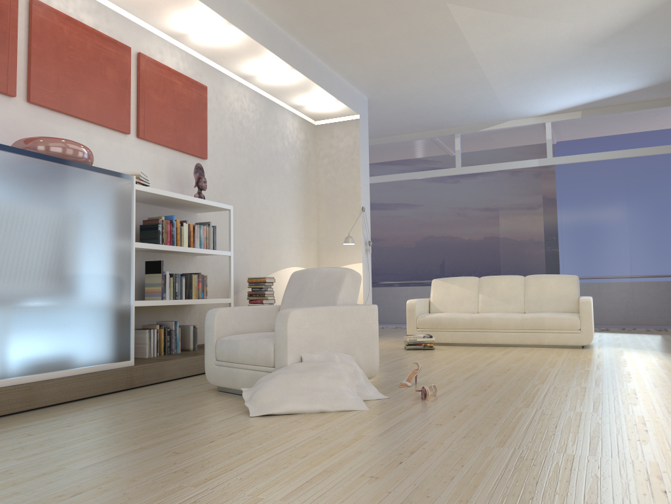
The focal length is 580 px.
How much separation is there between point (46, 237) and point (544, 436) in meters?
3.06

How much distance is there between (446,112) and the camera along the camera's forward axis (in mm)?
9516

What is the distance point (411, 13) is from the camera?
20.0 feet

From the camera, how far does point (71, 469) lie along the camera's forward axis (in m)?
2.25

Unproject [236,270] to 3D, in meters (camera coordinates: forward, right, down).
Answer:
(6.66, -1.13, 0.21)

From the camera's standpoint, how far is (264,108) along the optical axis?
7378 millimetres

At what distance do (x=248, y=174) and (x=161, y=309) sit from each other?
2174mm

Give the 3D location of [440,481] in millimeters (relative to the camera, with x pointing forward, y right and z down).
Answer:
(2036, 366, 802)

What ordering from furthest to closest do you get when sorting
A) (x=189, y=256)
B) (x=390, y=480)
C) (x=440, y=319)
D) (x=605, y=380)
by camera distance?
1. (x=440, y=319)
2. (x=189, y=256)
3. (x=605, y=380)
4. (x=390, y=480)

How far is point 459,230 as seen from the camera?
15.7 meters

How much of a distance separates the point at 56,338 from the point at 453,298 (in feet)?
17.2

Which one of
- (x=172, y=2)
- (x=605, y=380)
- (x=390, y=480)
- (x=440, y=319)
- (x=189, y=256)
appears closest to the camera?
(x=390, y=480)

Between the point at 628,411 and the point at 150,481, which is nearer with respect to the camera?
the point at 150,481

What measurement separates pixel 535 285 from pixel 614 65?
10.2 ft

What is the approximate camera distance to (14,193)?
3424mm

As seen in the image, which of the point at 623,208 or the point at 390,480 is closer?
the point at 390,480

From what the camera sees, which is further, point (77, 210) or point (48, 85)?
point (48, 85)

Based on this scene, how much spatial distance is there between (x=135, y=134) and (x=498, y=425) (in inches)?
160

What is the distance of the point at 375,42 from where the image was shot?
6.82 m

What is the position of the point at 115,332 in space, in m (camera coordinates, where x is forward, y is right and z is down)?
(4.08, -1.55, 0.56)

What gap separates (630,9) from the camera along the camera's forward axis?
20.0ft

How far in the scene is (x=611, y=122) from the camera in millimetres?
9938

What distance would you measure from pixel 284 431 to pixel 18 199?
2110 mm
